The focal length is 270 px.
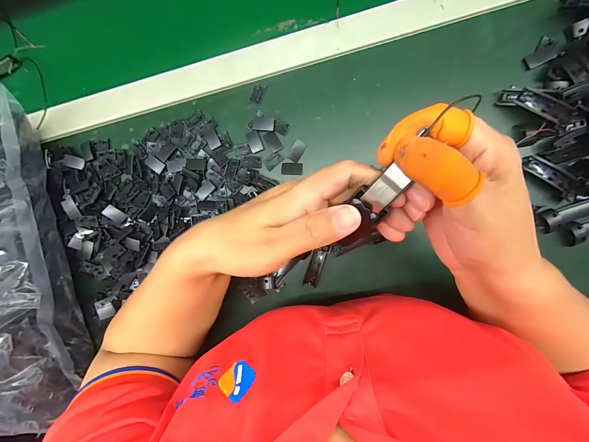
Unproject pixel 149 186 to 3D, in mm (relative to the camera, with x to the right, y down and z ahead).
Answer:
(-188, -45, 353)

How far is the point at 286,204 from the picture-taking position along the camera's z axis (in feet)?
0.56

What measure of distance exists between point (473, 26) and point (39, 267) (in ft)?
1.86

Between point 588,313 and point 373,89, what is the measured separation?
0.29 metres

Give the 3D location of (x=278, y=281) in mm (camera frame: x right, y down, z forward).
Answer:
(-20, 75, 339)

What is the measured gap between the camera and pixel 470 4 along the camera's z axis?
305 millimetres

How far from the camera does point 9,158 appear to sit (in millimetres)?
312

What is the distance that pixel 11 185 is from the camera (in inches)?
12.17

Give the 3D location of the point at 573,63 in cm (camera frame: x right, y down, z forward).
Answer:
(29.3, -16.5, 28.6)

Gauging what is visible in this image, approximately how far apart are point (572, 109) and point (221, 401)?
1.363 ft

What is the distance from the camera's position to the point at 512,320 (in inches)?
8.05

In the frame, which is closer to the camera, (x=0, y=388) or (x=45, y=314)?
(x=0, y=388)

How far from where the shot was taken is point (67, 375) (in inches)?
12.49

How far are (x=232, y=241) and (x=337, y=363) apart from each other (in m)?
0.12

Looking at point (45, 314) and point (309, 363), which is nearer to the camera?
point (309, 363)

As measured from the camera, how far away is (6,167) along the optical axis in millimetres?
312

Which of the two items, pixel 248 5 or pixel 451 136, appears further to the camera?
pixel 248 5

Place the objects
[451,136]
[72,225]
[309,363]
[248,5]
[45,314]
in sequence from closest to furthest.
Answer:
[451,136] → [309,363] → [45,314] → [72,225] → [248,5]

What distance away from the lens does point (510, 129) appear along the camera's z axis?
12.28 inches

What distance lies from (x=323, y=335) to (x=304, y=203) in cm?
11.6

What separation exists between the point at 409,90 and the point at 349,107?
0.236 feet

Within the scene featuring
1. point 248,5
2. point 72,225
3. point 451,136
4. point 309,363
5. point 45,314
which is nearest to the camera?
point 451,136

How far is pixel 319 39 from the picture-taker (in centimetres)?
32.3
